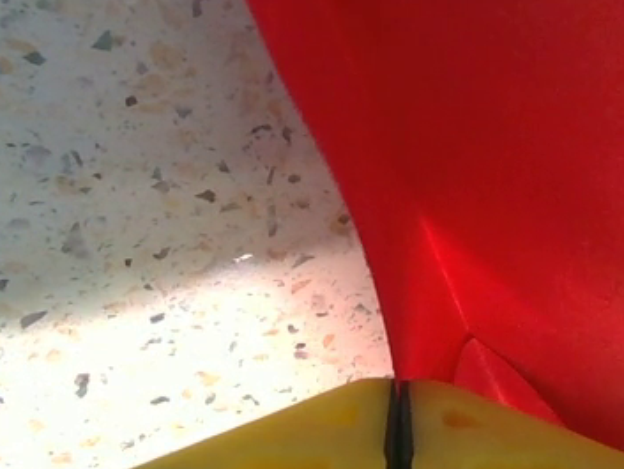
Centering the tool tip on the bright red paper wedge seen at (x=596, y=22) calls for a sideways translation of 0.8 inches to the right.
